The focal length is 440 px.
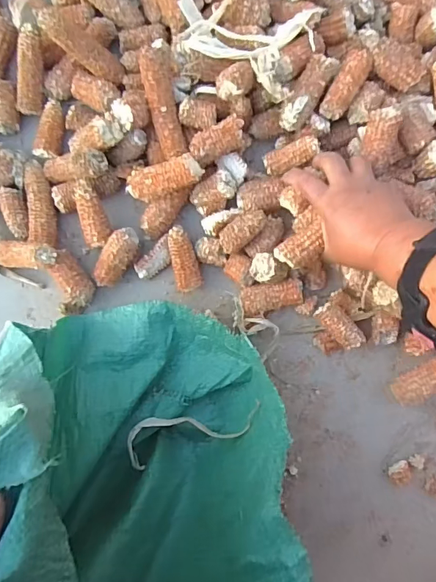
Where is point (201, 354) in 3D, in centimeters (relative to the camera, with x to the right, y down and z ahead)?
(-1.9, 7.1, 48.9)

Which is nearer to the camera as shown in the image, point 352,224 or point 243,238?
point 352,224

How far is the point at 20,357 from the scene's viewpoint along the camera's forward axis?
389 mm

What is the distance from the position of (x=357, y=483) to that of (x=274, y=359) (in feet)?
0.542

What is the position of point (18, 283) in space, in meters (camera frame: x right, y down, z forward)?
(-0.238, -0.008, 0.521)

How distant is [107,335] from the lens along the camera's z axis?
48.4 centimetres

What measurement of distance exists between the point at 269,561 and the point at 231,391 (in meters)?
0.175

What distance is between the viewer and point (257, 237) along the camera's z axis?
0.492 metres

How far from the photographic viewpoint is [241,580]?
36.3 cm

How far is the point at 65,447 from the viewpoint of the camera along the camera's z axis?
1.449 feet

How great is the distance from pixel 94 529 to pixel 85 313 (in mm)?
234

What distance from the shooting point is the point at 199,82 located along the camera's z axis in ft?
1.607

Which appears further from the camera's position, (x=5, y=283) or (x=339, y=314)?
(x=5, y=283)

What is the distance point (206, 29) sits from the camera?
1.568 feet

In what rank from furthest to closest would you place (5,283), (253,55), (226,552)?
(5,283)
(253,55)
(226,552)

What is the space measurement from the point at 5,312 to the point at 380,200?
43.5cm

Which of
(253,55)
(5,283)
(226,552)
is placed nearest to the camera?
(226,552)

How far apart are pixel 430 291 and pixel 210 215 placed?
0.262 m

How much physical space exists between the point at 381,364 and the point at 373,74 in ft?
1.053

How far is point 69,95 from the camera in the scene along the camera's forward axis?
52.5 centimetres

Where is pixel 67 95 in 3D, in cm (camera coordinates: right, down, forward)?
(-17.9, -23.2, 52.4)

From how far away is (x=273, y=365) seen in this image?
0.503 m

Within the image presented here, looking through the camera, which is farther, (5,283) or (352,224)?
(5,283)
